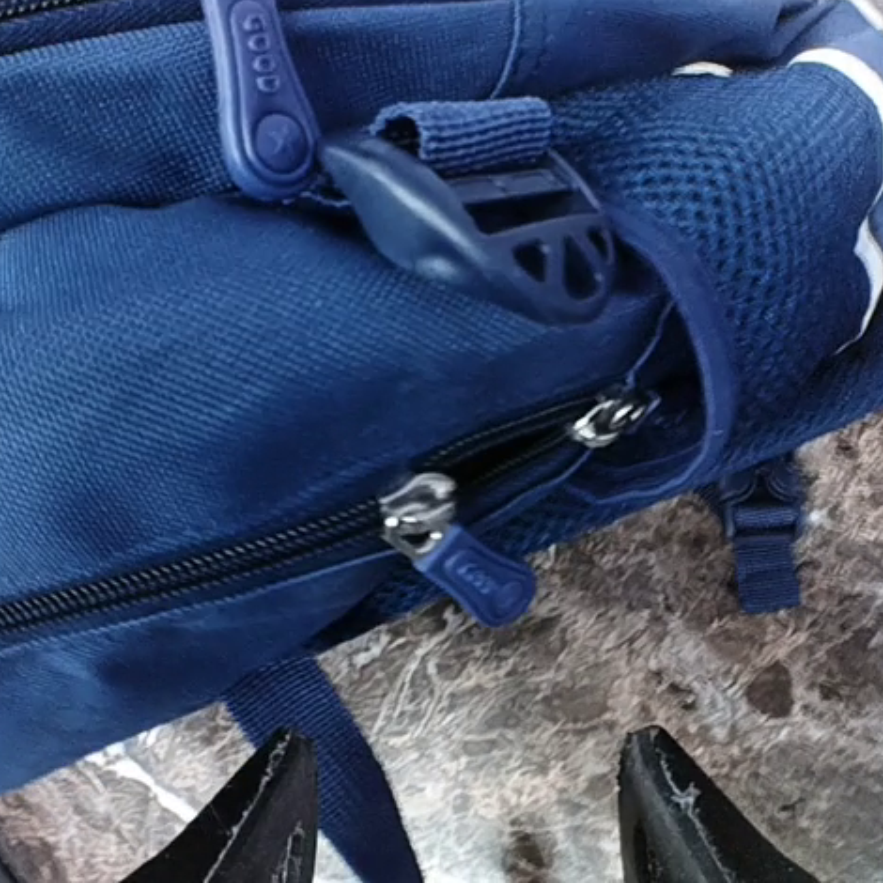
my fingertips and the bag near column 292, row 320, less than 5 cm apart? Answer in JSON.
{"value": false}

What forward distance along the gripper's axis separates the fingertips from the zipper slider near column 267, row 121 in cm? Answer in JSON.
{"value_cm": 1.6}

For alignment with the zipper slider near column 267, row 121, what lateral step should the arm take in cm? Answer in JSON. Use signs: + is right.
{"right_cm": -2.4}

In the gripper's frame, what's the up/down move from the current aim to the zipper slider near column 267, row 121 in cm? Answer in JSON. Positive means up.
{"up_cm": 9.1}

